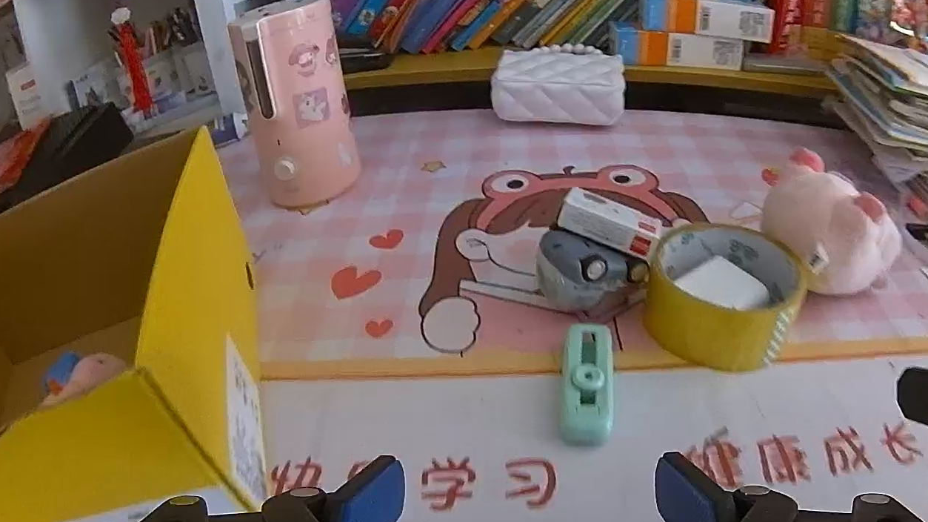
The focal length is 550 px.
Operator: If each had a box made to fit it snugly and you swapped their boxes, which would not fit in its new box, the white quilted case located at [556, 85] or the mint green correction-tape dispenser located at [586, 387]?
Robot: The white quilted case
Operator: Should a planner that only sees the right half of the picture be able to grasp the pink plush toy located at [831, 224]?
Robot: Yes
Operator: If the two vertical halves of the frame changed places, would the part of the open yellow cardboard box located at [184, 294] be found to the left of the centre line?
Robot: No
